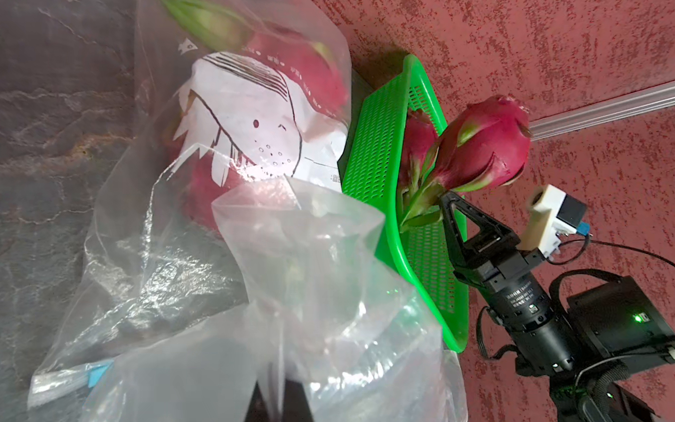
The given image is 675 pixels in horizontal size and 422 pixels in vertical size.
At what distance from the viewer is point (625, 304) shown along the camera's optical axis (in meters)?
0.378

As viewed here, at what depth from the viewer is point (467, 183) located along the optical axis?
0.425m

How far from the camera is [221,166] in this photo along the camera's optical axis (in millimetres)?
183

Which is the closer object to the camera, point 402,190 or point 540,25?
point 402,190

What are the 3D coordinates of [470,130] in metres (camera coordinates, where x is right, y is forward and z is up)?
(0.147, 0.414, 0.088)

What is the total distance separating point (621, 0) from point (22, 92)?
701 millimetres

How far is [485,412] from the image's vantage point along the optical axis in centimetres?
81.9

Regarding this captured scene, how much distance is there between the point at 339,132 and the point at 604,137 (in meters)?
0.780

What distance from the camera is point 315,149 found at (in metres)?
0.234

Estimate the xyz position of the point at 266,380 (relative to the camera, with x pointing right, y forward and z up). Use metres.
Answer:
(-0.018, 0.085, -0.039)

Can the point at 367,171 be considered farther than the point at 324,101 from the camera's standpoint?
Yes

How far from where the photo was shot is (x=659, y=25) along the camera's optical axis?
1.914 ft

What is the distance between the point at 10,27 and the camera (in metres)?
0.157

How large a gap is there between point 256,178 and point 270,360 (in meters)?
0.125

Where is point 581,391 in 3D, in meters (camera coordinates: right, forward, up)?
(0.227, 0.381, -0.160)

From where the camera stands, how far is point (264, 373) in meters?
0.086

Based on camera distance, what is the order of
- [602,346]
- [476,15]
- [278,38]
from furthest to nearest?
1. [476,15]
2. [602,346]
3. [278,38]

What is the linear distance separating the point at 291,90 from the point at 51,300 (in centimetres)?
18.5

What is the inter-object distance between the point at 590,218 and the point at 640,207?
0.075 m

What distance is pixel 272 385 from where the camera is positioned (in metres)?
0.084

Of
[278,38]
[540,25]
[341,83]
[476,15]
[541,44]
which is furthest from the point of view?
[541,44]

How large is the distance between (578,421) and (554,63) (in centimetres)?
52.2

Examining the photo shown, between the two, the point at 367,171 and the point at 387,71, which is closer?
the point at 367,171
